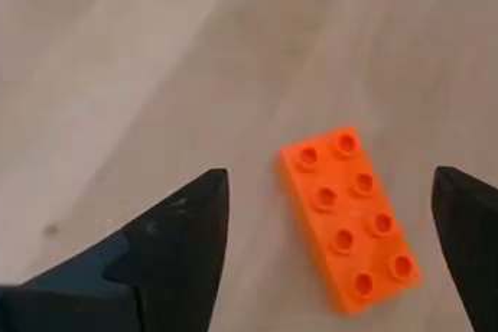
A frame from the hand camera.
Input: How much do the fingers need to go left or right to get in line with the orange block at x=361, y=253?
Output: 1.7 cm right
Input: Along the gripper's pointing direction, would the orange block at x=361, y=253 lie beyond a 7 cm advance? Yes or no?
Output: no
